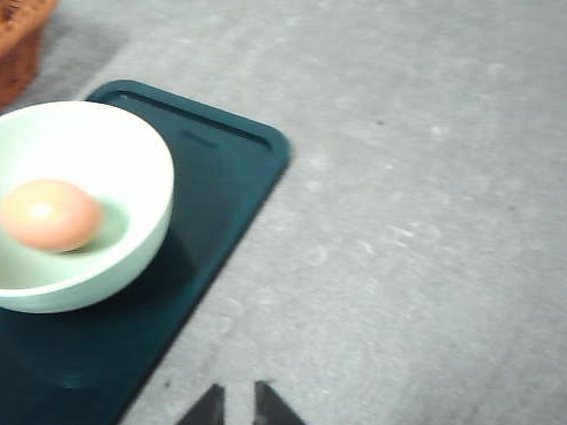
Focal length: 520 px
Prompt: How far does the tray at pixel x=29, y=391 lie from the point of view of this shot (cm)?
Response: It's roughly 27.4 centimeters from the lens.

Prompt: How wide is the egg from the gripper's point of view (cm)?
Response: Looks like 5.4 centimeters.

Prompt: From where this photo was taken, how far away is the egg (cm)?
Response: The depth is 27.8 centimeters.

